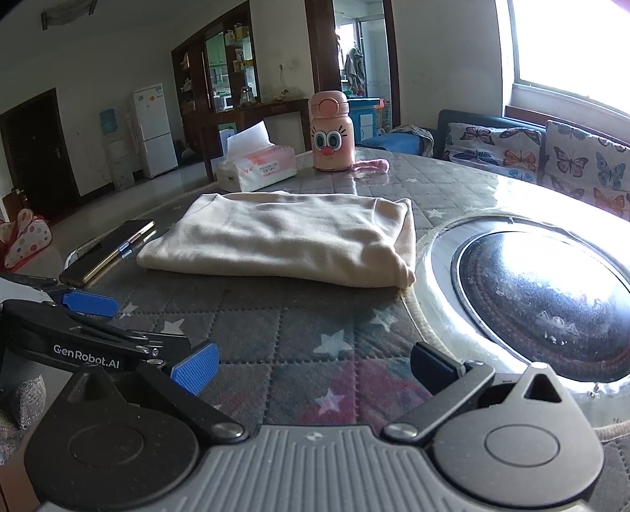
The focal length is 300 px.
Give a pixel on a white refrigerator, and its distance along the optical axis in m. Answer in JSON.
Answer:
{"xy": [155, 131], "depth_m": 3.726}

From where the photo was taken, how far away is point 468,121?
5.243 ft

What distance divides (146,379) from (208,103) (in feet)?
15.854

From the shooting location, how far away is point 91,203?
3.669 meters

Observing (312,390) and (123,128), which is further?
(123,128)

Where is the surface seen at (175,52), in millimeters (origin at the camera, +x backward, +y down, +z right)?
(-3685, -3441, -2314)

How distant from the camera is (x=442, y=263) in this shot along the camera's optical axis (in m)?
0.273

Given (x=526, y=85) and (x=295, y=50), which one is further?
(x=295, y=50)

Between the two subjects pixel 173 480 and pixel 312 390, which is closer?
pixel 173 480

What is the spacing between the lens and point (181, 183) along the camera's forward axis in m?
3.455

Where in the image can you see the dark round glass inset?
(542, 303)

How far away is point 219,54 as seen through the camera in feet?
11.449

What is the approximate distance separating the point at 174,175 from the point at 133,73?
205.2cm

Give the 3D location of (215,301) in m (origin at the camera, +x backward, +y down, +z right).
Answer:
(-0.247, 0.039, -0.087)

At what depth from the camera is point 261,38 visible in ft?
8.419

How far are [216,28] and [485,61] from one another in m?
3.436

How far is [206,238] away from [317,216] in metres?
0.123

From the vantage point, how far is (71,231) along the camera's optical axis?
278.5 cm

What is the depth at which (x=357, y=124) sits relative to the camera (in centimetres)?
334.0
